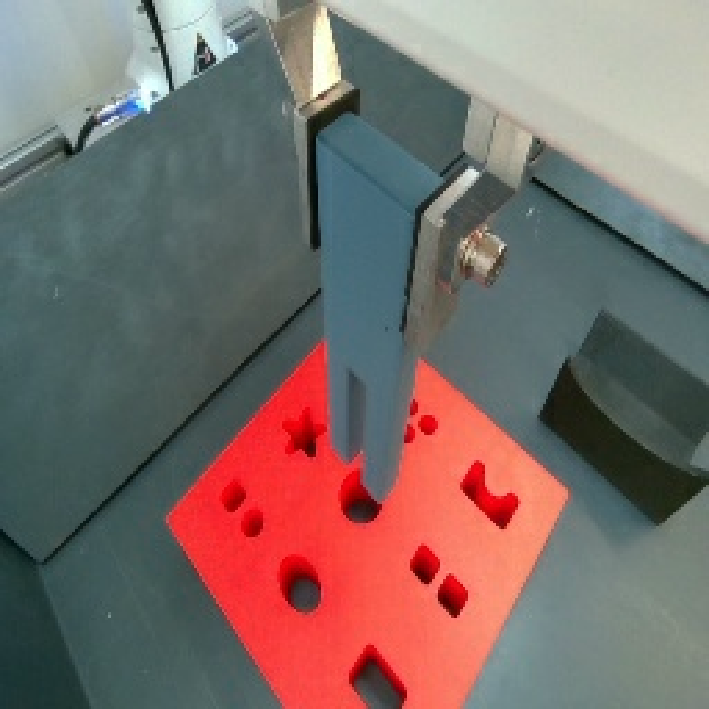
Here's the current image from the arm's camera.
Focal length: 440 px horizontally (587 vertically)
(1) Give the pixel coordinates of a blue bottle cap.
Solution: I don't see a blue bottle cap.
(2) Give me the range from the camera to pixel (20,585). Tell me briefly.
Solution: Its depth is about 34.9 cm.
